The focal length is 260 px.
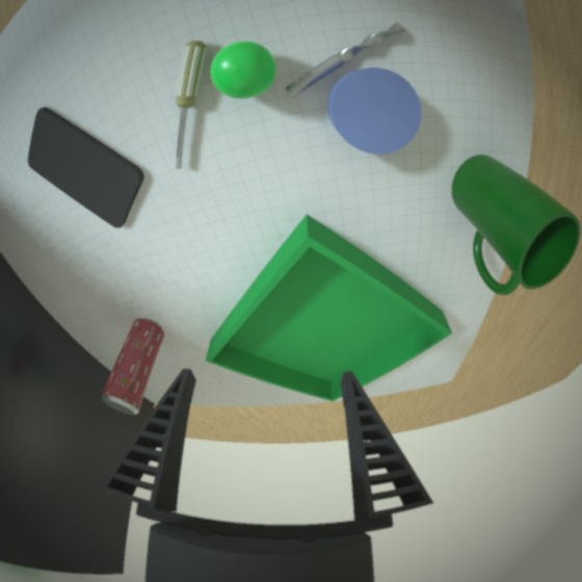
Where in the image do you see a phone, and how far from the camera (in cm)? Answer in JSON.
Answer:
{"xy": [83, 167], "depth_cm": 17.4}

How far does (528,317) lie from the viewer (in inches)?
60.95

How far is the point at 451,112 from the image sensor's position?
0.483 feet

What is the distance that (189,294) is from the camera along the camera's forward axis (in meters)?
0.301

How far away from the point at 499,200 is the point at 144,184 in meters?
0.293

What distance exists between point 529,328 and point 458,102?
8.549ft

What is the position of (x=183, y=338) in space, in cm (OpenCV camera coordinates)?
(-16.3, 7.2, 36.8)

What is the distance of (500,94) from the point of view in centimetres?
12.3

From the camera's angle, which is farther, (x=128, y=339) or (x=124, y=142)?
(x=128, y=339)

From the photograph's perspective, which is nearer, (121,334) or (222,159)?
(222,159)

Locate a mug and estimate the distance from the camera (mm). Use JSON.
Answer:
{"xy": [514, 223], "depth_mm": 120}

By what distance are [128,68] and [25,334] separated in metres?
0.465

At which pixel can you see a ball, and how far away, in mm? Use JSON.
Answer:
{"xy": [243, 70], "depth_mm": 111}

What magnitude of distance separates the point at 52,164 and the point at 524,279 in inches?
17.19

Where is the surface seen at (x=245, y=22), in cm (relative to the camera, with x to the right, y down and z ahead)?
(-3.2, -18.9, 11.1)

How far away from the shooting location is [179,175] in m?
0.198

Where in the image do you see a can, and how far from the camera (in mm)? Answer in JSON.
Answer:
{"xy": [133, 366], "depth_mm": 281}

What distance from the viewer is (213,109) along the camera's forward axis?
0.160 m

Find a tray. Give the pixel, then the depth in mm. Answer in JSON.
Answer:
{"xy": [324, 318], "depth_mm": 319}

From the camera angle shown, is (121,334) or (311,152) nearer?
(311,152)

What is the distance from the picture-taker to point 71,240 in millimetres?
242

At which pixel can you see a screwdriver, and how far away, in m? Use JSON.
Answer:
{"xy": [188, 87], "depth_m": 0.135}

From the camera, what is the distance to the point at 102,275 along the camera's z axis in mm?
283
